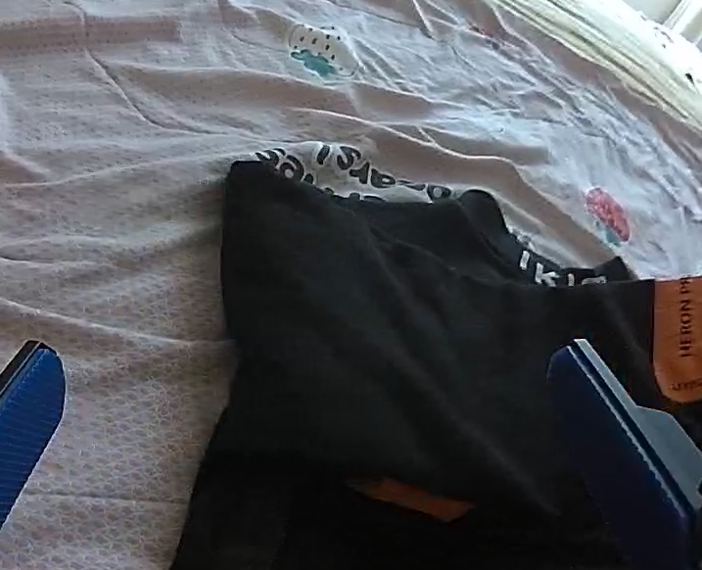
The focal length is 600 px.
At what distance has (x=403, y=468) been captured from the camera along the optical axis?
212mm

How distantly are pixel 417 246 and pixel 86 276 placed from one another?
0.593ft

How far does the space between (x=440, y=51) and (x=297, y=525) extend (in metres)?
0.480

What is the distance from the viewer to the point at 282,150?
1.072 feet

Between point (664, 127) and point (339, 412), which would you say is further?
point (664, 127)

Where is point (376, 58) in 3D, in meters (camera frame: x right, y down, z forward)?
(0.023, -0.185, 0.473)

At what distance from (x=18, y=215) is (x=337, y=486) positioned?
0.169 metres

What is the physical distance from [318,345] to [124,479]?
9.0 cm

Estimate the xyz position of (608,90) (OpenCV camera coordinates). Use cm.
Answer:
(35.3, -24.8, 73.2)

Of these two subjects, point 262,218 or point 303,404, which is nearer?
point 303,404

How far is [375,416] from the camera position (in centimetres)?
22.2

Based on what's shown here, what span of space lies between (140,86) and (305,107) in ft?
0.367

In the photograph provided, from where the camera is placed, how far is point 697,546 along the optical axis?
0.065 metres

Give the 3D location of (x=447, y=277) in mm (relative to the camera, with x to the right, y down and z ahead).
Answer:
(50, -3, 307)

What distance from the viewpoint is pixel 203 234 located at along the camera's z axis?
274 mm

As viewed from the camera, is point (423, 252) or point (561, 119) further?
point (561, 119)

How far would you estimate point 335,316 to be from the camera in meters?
0.248

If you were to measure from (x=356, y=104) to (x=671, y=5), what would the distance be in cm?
294.4

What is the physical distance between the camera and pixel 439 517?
0.732 feet

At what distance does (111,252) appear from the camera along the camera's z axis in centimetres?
23.7

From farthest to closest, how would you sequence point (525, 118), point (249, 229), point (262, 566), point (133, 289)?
point (525, 118), point (249, 229), point (133, 289), point (262, 566)

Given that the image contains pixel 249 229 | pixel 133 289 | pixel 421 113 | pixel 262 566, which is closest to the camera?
pixel 262 566

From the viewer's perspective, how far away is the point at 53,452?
0.176 m
